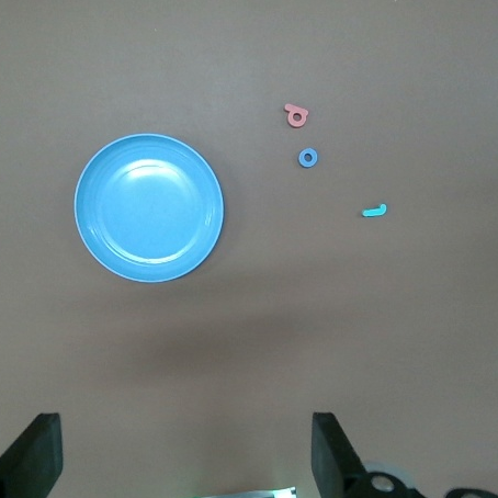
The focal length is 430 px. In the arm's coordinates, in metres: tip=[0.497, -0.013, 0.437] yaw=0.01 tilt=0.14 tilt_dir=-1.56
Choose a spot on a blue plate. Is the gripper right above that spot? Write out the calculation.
Blue plate: pixel (149, 202)
Going straight down, the gripper lands at: (207, 235)
Error right in the image: about -0.077 m
Error up in the image: about 0.045 m
Image right, in the arm's axes = (cos(yaw), sin(yaw)) = (cos(0.01), sin(0.01)) = (1.000, 0.010)
Image up, in the arm's axes = (-sin(yaw), cos(yaw)) = (-0.010, 1.000)
Move = error right * image right + error up * image up = -0.077 * (1.000, 0.010) + 0.045 * (-0.010, 1.000) = (-0.077, 0.044) m
New position = tip + move = (0.497, -0.013) + (-0.077, 0.044) = (0.420, 0.031) m
Length of the move = sqrt((-0.077)^2 + 0.044^2) = 0.089 m
Lined up (within 0.02 m)? 0.089 >= 0.02, so no
